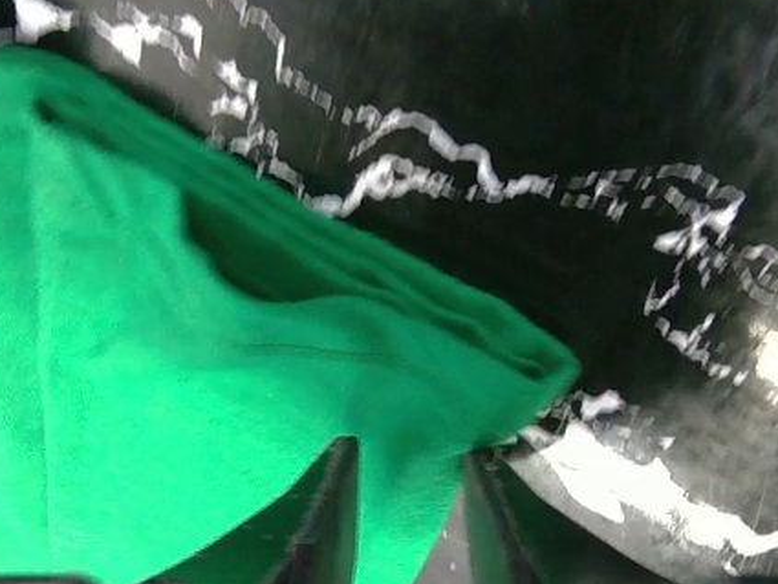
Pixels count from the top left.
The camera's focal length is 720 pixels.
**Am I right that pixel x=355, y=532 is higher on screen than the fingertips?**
No.

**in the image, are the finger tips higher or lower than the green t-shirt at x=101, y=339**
Lower.

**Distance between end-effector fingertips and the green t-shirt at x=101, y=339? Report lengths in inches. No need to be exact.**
Around 3 in.

